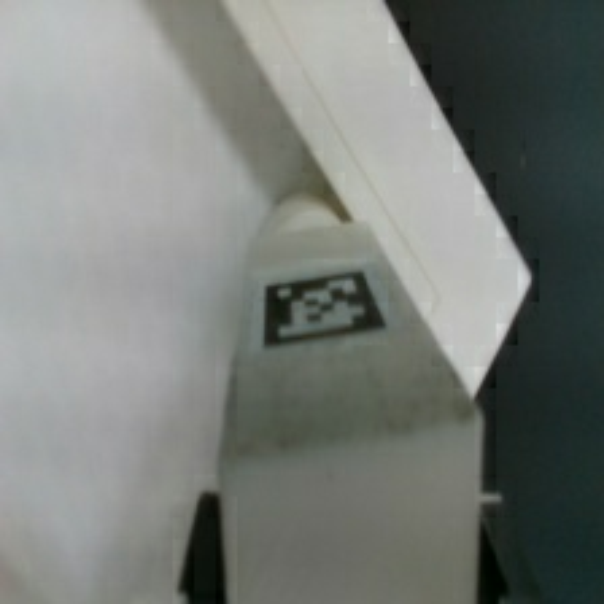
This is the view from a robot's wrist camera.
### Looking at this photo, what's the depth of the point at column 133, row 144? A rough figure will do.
13 cm

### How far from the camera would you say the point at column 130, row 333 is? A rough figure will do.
13 cm

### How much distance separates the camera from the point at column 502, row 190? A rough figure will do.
15 cm

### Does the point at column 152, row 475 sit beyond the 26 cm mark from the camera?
no

